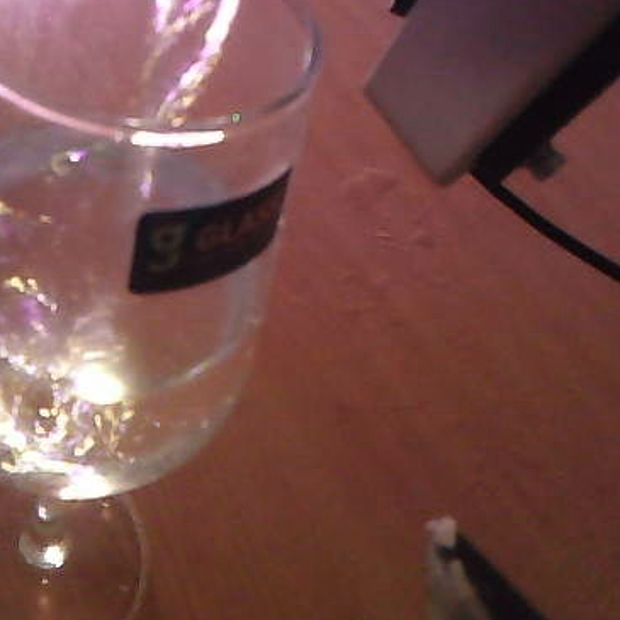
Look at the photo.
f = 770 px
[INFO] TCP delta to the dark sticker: Right 0.7 centimeters, up 2.5 centimeters and forward 2.8 centimeters
